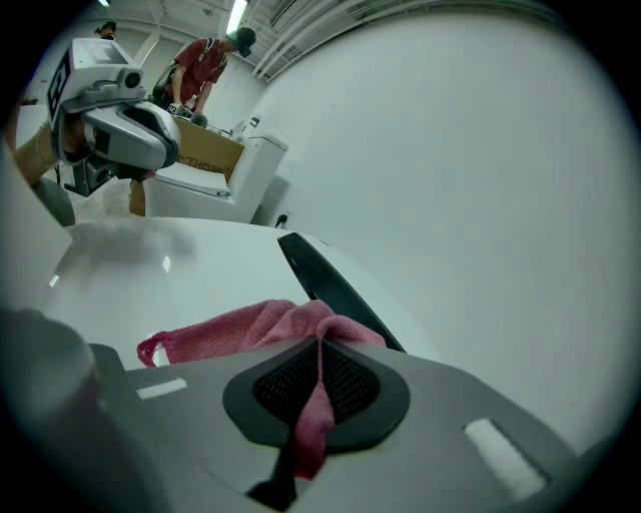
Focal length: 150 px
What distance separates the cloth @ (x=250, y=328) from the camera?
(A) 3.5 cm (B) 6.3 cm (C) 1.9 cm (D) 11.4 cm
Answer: (D)
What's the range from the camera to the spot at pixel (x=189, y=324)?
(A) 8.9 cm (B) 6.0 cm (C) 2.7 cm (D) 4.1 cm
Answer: (A)
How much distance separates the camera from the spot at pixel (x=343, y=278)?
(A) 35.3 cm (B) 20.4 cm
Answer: (B)
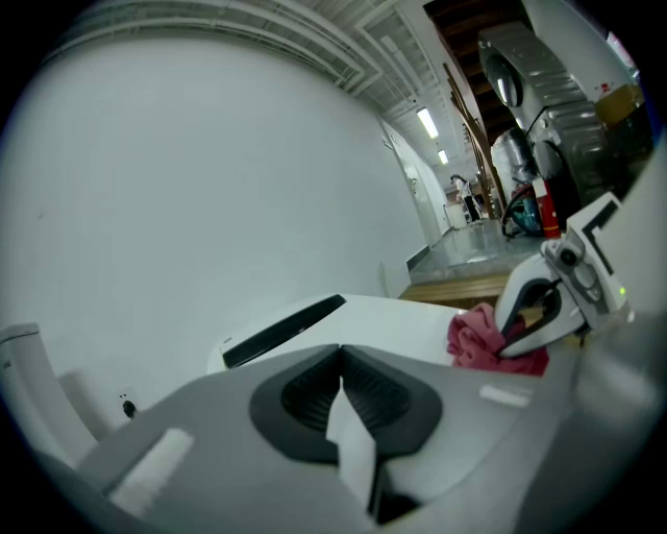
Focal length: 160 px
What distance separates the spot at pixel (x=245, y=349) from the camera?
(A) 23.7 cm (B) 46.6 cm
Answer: (A)
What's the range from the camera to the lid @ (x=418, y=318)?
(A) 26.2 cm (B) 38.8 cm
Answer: (A)
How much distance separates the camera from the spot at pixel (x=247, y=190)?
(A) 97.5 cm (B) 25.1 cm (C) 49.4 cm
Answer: (C)
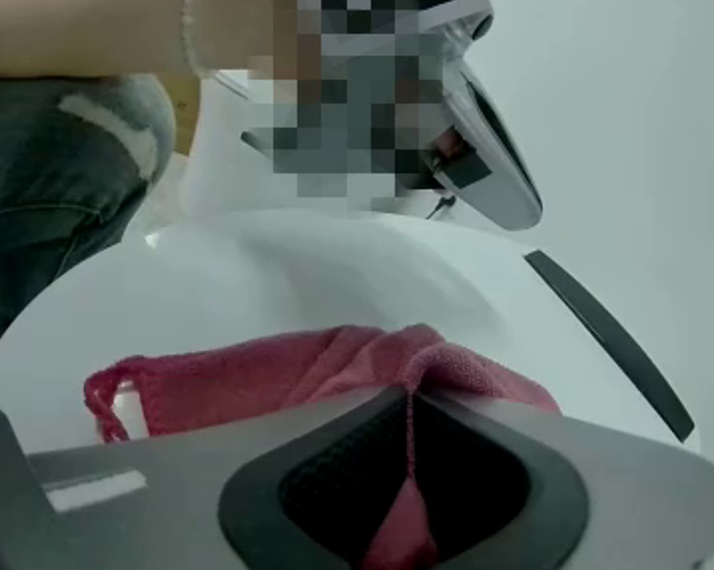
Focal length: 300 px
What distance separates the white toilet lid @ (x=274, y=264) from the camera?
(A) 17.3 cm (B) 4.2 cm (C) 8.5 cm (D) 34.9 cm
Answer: (A)
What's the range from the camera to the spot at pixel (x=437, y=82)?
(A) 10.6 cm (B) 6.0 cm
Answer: (A)
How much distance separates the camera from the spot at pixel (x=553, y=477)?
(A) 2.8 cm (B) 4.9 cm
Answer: (B)
